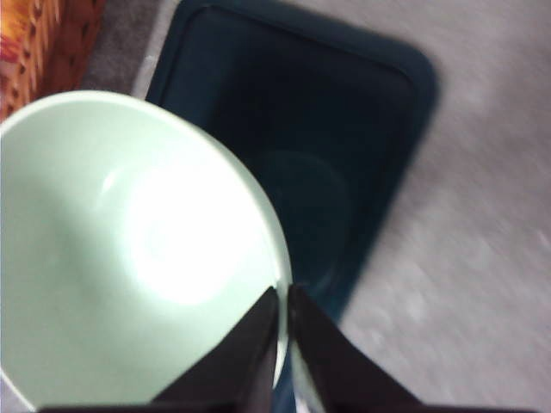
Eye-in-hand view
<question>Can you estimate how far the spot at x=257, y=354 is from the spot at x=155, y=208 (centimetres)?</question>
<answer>10.7 cm.</answer>
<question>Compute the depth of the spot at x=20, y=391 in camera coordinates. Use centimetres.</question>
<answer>13.7 cm.</answer>
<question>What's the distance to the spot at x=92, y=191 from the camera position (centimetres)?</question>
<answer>16.4 cm.</answer>
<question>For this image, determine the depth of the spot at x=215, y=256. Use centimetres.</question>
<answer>17.0 cm.</answer>
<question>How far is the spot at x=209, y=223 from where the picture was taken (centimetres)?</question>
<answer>16.7 cm.</answer>
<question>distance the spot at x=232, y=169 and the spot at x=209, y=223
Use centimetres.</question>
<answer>6.2 cm.</answer>
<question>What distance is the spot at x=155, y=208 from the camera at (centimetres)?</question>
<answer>17.2 cm.</answer>
